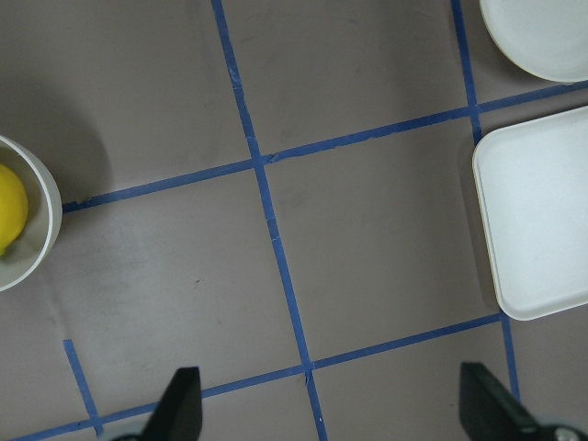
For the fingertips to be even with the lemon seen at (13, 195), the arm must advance 24.2 cm.
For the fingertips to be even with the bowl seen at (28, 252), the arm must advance 27.4 cm.
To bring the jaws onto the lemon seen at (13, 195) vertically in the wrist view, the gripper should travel 5.5 cm up.
